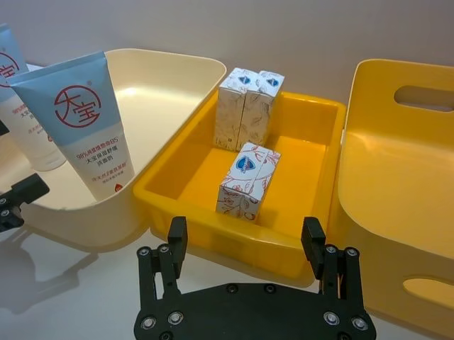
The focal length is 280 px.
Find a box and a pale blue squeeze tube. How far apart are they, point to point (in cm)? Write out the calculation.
Box: pixel (243, 187), depth ≈ 22.0 cm
Pale blue squeeze tube: pixel (69, 95), depth ≈ 23.5 cm
Gap across the image ≈ 16.6 cm
Depth gap = 23.5 - 22.0 = 1.5 cm
Distance = sqrt(gap across the image^2 + depth gap^2) = sqrt(16.6^2 + 1.5^2) = 16.7 cm
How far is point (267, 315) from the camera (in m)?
0.107
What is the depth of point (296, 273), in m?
0.261
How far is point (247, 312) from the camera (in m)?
0.109
